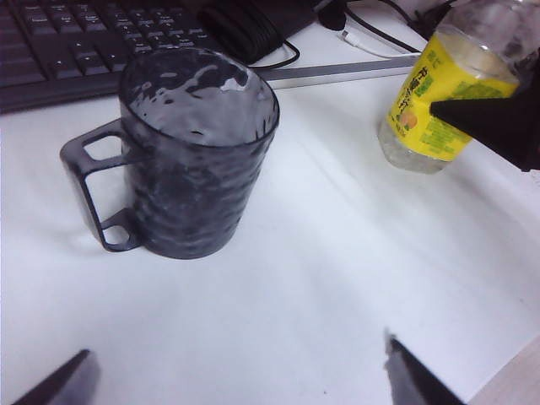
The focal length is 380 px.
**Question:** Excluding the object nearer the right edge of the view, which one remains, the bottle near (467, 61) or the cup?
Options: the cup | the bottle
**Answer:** the cup

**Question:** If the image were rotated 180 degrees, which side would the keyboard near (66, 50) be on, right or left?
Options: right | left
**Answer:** right

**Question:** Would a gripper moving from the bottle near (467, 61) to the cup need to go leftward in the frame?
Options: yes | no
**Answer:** yes

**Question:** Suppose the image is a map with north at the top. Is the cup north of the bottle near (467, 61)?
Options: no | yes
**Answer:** no

